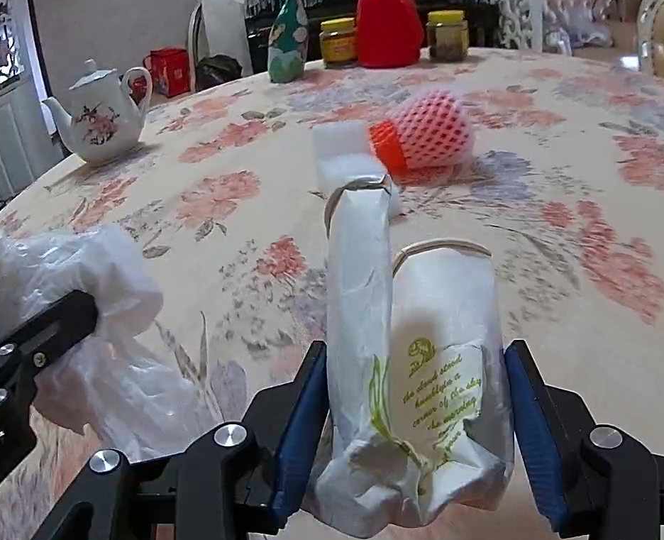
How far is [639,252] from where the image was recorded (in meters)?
0.251

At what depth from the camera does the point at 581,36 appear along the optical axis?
2308mm

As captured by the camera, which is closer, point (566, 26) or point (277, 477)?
point (277, 477)

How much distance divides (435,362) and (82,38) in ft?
14.327

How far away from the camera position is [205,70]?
2.386m

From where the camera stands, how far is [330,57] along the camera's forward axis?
2.937 feet

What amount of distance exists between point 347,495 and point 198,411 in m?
0.100

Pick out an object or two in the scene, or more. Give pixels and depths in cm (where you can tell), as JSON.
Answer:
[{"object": "plastic bag", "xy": [120, 274], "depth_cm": 16.7}, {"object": "fruit net", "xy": [429, 133]}]

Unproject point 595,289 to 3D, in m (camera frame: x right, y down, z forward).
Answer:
(0.160, 0.014, 0.234)

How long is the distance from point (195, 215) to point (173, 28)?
367.3 cm

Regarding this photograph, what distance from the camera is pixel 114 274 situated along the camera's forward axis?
165 mm

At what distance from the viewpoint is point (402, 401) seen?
91 mm

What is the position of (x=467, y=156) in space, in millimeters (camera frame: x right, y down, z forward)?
(125, -107, 388)

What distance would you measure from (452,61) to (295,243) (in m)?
0.693

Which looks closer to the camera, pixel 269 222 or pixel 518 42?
pixel 269 222

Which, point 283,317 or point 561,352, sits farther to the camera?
point 283,317

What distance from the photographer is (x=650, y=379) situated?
0.173 m

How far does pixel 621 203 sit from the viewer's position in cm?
30.4
